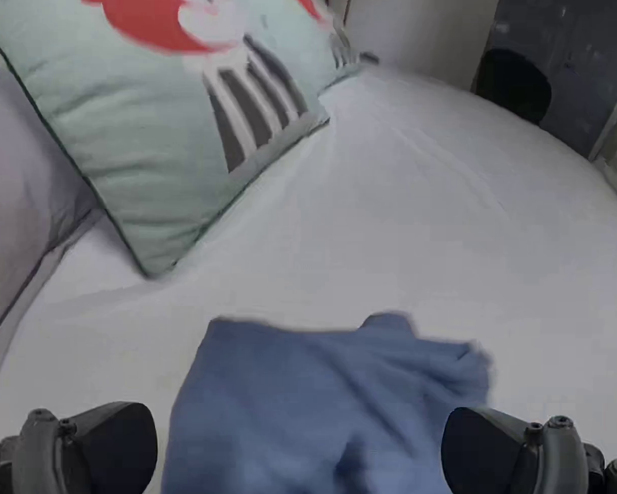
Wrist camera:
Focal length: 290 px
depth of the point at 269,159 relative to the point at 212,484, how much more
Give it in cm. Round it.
22 cm

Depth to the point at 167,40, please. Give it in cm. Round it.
23 cm

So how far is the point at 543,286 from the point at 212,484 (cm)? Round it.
42 cm

